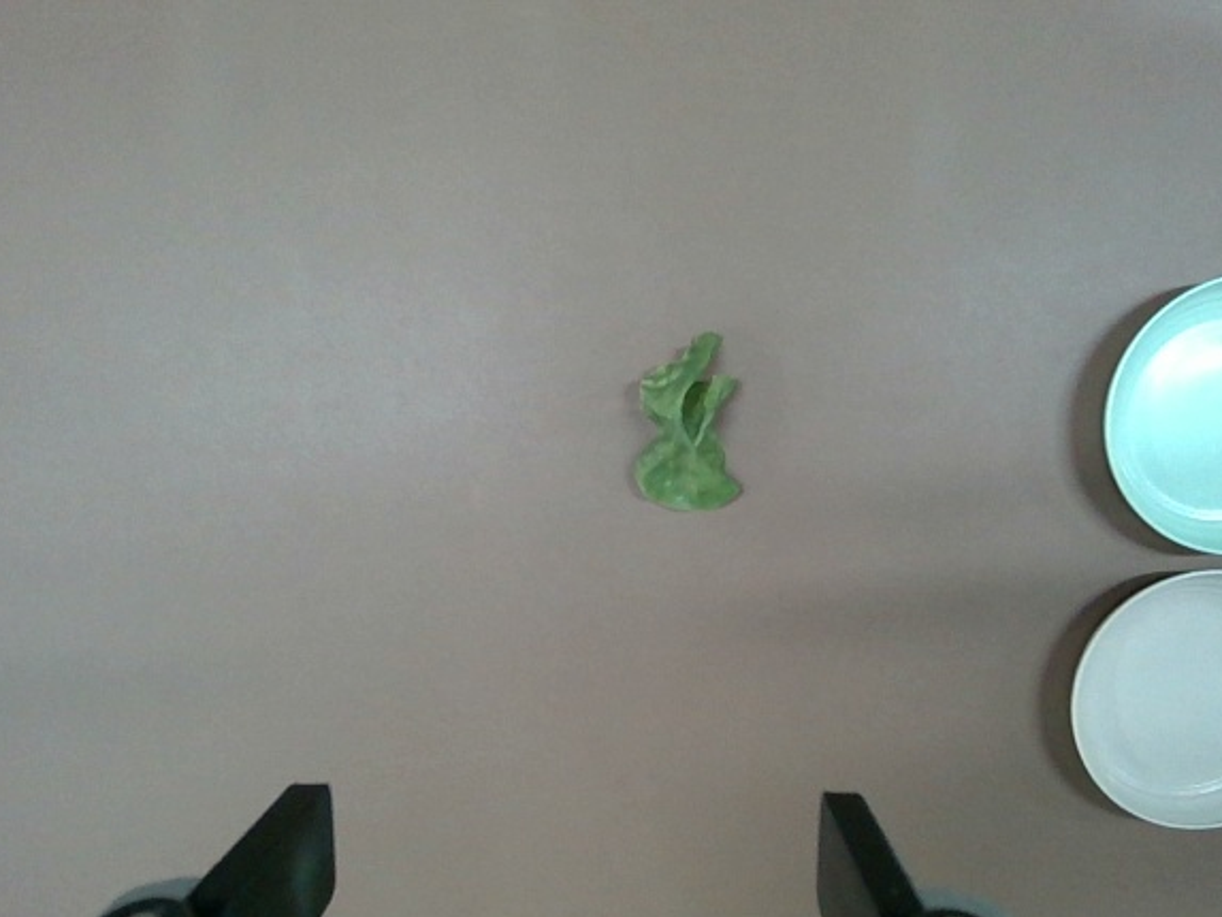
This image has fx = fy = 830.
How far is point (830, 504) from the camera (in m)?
0.614
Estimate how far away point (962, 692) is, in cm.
63.0
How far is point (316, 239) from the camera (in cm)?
59.4
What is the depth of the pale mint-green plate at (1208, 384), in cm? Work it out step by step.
Physical size ≈ 18.8 cm
Edge pixels: (1204, 284), (1204, 551)
Apparent size = 551 − 284 = 267 px
Distance from the camera = focal length × physical size / apparent size = 830 × 18.8 / 267 = 58.4 cm
